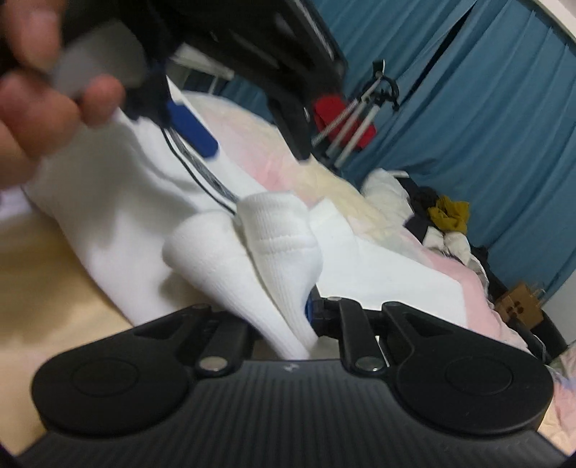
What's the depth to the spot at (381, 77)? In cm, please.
117.8 cm

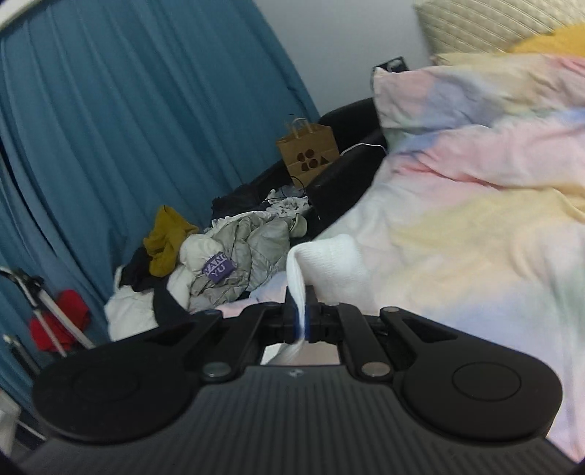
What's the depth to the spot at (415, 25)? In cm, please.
85.5 cm

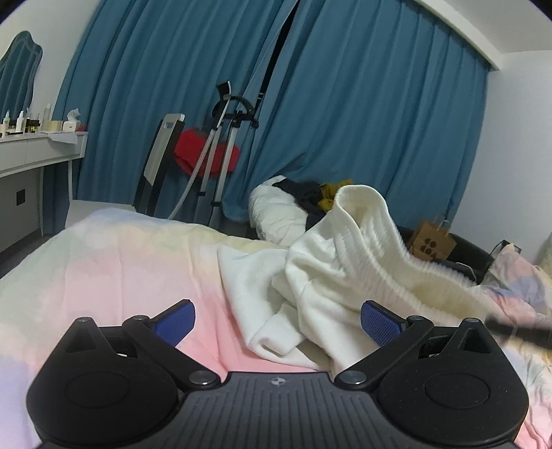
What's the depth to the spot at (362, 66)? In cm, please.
131.8 cm

